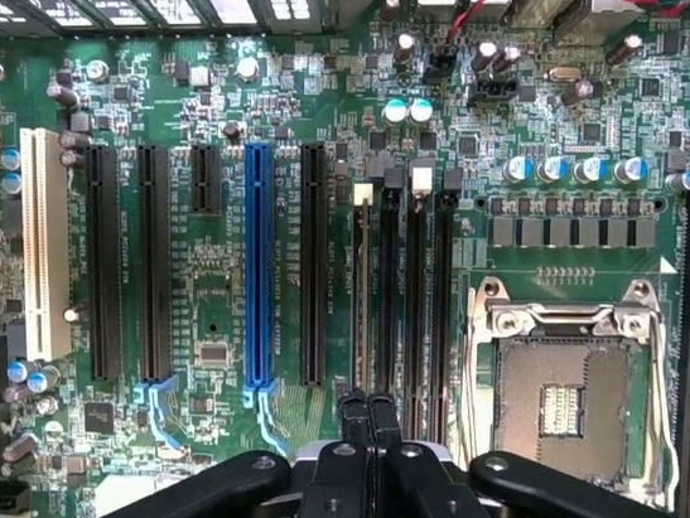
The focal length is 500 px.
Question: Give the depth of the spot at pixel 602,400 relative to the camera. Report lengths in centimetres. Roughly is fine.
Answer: 19 centimetres

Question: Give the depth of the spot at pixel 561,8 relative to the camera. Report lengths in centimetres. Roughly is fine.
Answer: 17 centimetres

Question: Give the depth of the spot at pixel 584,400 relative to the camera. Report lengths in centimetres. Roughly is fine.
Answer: 19 centimetres

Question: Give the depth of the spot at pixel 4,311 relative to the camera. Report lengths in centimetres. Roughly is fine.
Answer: 19 centimetres

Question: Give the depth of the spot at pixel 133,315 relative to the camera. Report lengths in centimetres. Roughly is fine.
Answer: 19 centimetres

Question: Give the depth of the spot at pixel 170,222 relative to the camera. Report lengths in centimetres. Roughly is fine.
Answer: 19 centimetres

